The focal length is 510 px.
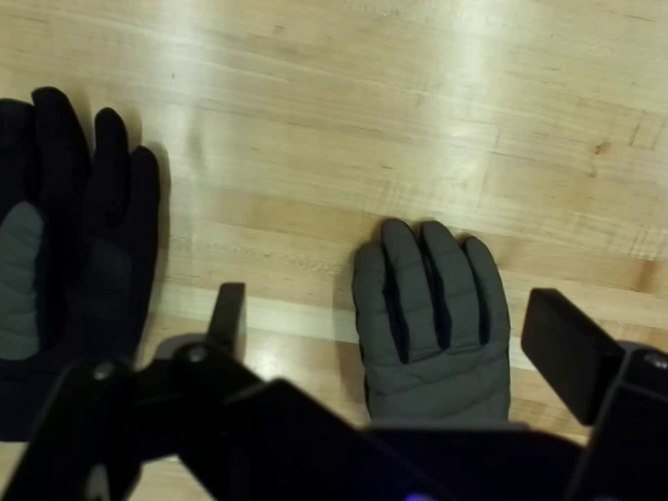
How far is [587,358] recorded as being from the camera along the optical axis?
5.23 inches

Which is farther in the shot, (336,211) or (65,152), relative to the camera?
(336,211)

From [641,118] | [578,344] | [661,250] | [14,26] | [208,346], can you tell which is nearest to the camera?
[208,346]

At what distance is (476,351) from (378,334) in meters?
0.07

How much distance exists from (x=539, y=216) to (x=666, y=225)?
0.10 metres

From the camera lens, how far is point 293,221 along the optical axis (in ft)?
1.24

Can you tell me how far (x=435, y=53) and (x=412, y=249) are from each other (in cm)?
13.3

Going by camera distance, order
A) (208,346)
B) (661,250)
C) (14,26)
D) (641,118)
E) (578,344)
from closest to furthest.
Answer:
(208,346) < (578,344) < (14,26) < (641,118) < (661,250)

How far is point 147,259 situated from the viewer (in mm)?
340

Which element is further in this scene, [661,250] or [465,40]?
[661,250]

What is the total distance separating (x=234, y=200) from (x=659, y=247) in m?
0.32

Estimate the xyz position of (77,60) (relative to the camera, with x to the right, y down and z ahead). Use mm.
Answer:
(-173, -128, 332)

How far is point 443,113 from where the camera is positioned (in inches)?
14.27

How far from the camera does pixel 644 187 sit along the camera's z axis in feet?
1.28

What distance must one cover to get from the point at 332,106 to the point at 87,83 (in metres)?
0.17

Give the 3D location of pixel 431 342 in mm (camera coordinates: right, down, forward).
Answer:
(66, 63, 355)

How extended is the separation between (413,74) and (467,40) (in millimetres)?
40

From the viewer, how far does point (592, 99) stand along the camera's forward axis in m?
0.37

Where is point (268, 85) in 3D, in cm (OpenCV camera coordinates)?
(-4.5, -11.3, 34.7)

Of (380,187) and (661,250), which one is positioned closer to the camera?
(380,187)

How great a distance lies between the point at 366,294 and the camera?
35.4 centimetres

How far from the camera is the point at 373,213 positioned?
1.245ft

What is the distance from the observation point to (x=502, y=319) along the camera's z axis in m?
0.37
